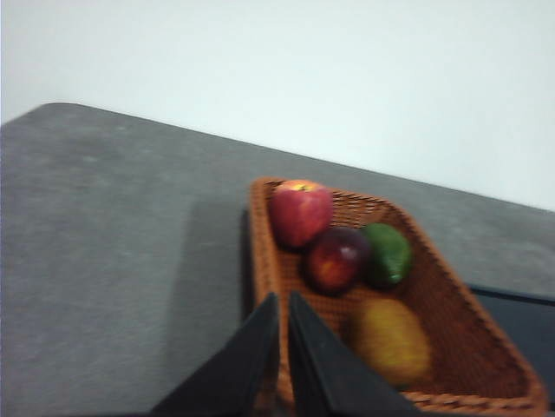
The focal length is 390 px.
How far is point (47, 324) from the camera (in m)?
0.275
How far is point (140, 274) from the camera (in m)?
0.344
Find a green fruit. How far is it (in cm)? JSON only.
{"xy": [387, 253], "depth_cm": 38.5}
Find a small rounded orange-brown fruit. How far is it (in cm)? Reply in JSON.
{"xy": [391, 340], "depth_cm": 28.2}
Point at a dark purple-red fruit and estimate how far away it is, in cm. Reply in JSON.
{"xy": [336, 258], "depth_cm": 35.2}
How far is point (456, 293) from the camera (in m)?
0.347
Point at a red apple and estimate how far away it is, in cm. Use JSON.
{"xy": [300, 212], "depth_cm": 39.3}
